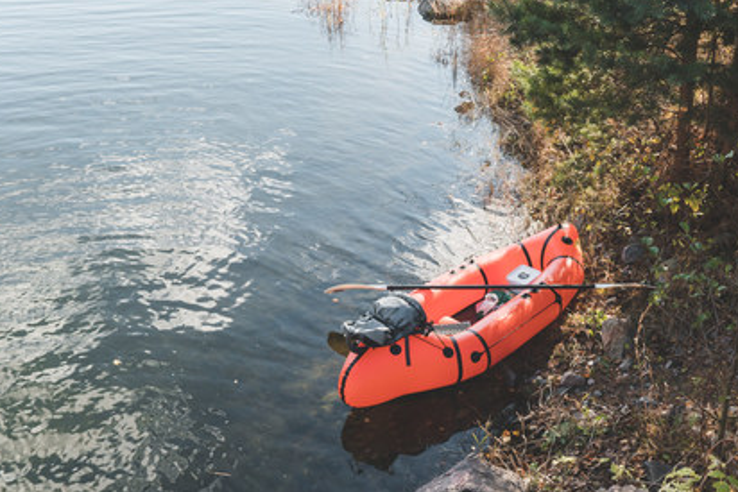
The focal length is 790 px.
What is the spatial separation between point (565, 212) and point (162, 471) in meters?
5.34

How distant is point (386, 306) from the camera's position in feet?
23.4

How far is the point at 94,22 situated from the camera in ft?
55.3

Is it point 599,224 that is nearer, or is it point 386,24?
point 599,224

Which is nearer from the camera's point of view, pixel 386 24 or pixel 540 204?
pixel 540 204

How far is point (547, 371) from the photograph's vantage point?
7.23 meters

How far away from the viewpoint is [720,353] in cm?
622

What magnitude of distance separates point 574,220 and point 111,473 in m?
5.43

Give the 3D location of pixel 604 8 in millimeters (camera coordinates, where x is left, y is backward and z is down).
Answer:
(-1909, -6247, -1931)

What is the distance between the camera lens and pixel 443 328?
7.53 m

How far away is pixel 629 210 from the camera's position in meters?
8.18

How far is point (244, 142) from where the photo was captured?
11838 millimetres

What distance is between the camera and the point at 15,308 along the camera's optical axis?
317 inches

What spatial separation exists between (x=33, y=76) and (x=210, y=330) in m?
8.30

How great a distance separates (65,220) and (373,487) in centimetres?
537

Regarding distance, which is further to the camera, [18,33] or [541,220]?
[18,33]

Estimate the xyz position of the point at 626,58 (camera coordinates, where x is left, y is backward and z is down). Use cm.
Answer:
(-219, -657, -161)

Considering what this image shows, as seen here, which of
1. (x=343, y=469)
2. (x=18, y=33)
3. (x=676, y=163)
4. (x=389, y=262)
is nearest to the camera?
(x=343, y=469)

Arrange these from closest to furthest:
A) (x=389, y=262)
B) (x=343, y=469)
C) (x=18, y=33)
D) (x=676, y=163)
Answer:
(x=343, y=469) < (x=676, y=163) < (x=389, y=262) < (x=18, y=33)

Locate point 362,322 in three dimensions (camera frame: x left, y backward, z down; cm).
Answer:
(5, -704, 68)

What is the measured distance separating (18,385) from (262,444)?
2.26m

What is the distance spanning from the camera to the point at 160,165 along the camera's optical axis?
433 inches

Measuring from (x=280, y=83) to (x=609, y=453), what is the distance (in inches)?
396
